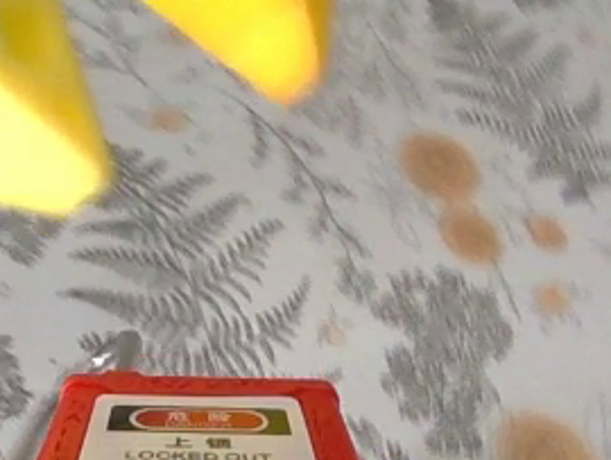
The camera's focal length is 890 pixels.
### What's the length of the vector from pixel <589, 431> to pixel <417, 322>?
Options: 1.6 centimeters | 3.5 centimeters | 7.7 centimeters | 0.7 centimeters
7.7 centimeters

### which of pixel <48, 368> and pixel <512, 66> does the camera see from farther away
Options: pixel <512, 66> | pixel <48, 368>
pixel <512, 66>

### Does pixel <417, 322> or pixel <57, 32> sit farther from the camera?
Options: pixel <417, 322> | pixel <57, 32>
pixel <417, 322>

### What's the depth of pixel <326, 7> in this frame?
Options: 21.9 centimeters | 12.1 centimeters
21.9 centimeters

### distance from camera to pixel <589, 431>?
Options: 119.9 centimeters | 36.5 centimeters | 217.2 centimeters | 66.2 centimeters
36.5 centimeters

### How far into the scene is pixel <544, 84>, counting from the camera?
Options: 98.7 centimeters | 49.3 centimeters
49.3 centimeters

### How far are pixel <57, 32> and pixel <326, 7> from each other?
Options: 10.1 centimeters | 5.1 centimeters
10.1 centimeters

